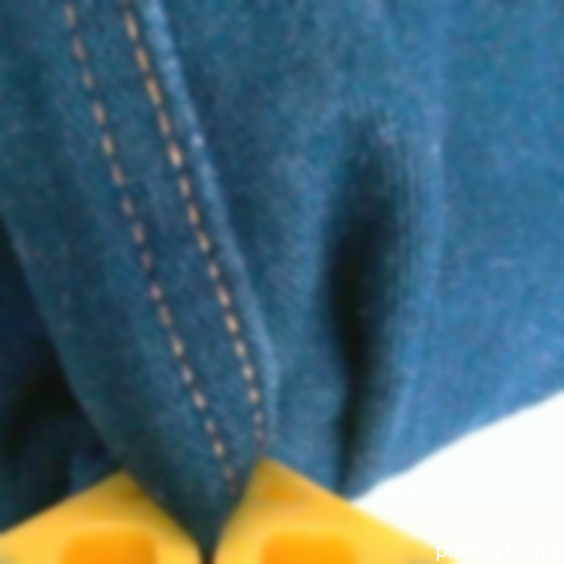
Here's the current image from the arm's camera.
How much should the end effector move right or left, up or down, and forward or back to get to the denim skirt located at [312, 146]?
Right by 1.3 centimeters, up by 5.0 centimeters, forward by 0.9 centimeters.

